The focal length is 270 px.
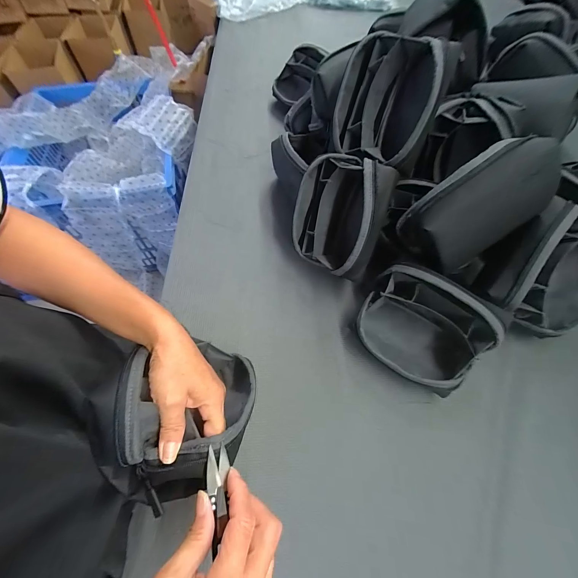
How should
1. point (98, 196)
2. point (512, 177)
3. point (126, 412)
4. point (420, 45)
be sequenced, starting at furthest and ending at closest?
point (98, 196) > point (420, 45) > point (512, 177) > point (126, 412)

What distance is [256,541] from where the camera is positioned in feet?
0.609

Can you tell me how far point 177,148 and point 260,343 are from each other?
1073 millimetres

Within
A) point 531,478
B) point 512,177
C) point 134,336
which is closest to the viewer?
point 134,336

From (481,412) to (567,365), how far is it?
0.489 feet

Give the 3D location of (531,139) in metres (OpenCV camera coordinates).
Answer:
(0.264, -0.163, 0.298)

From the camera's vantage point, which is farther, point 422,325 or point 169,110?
point 169,110

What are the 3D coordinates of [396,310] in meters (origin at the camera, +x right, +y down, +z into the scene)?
(0.164, 0.033, 0.415)

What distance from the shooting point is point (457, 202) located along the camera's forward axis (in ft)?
1.026

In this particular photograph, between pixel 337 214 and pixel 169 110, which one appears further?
pixel 169 110

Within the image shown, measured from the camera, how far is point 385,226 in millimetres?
482

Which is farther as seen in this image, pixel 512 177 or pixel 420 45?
pixel 420 45

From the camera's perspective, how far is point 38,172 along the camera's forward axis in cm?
112.5

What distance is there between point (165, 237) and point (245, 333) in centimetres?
86.3

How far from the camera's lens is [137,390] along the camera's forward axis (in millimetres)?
233

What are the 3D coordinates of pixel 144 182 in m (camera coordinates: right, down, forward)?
(-0.554, -0.407, 1.050)

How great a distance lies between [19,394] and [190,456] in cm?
12.8

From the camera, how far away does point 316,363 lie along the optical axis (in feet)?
1.660

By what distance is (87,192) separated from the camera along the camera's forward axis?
1.005 metres

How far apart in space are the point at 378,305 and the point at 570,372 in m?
0.331

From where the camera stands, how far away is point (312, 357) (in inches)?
19.91

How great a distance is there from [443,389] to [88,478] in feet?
1.278

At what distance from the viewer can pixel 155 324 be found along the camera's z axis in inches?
9.99
